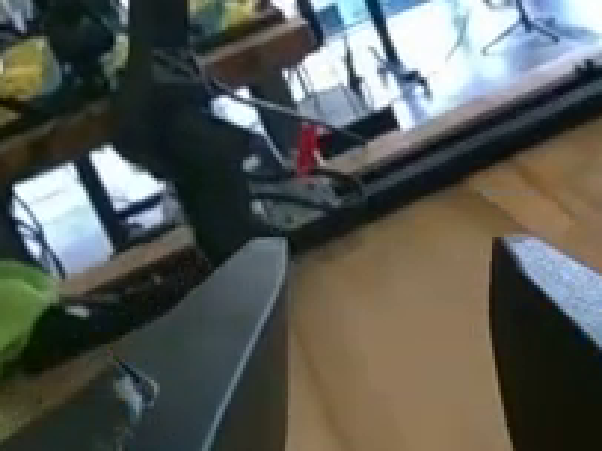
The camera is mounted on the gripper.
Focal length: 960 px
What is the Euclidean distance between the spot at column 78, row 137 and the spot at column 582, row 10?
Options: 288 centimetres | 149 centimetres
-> 288 centimetres
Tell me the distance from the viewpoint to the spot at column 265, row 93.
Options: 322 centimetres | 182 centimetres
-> 182 centimetres
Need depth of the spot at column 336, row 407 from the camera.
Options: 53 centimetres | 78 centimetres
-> 53 centimetres
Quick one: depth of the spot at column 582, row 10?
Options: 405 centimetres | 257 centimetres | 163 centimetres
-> 405 centimetres
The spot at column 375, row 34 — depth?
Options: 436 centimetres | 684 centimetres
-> 436 centimetres
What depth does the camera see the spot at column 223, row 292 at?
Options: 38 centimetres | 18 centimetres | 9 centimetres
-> 9 centimetres
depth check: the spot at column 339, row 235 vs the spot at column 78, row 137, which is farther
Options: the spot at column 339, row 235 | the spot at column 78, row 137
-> the spot at column 78, row 137
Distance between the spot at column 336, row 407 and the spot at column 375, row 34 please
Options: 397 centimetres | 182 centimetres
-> 397 centimetres
